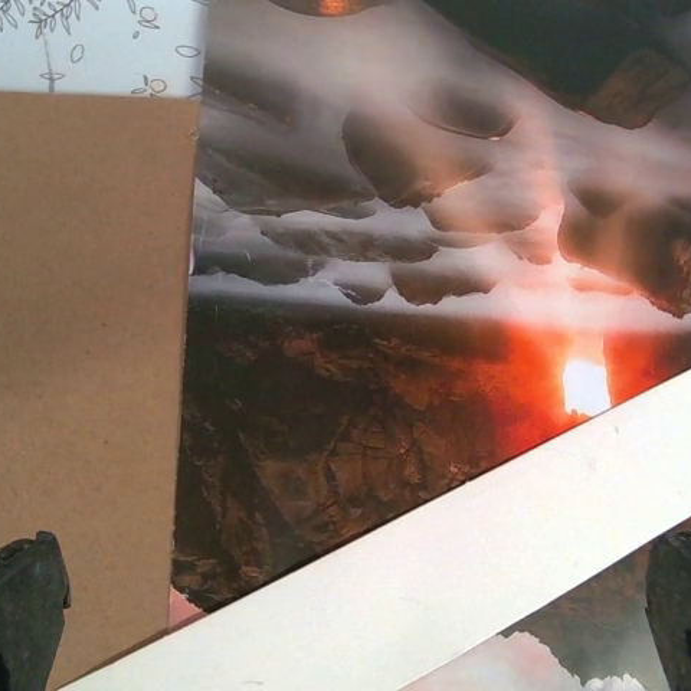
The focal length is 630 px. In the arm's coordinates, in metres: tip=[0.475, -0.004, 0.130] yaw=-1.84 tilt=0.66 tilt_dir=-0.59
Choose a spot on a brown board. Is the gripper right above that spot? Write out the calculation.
Brown board: pixel (9, 216)
Where the gripper would land: (270, 513)
Offset right in the image ≈ -0.086 m
Offset up in the image ≈ 0.094 m
Image right, in the arm's axes = (cos(yaw), sin(yaw)) = (cos(-1.84), sin(-1.84)) = (-0.266, -0.964)
Image up, in the arm's axes = (-sin(yaw), cos(yaw)) = (0.964, -0.266)
Move = offset right × image right + offset up × image up = -0.086 × (-0.266, -0.964) + 0.094 × (0.964, -0.266) = (0.113, 0.058) m
Goal = tip + move = (0.475, -0.004) + (0.113, 0.058) = (0.588, 0.054) m
Distance to move = √(0.113² + 0.058²) = 0.127 m
Lined up (within 0.02 m)? 0.127 ≥ 0.02, so no
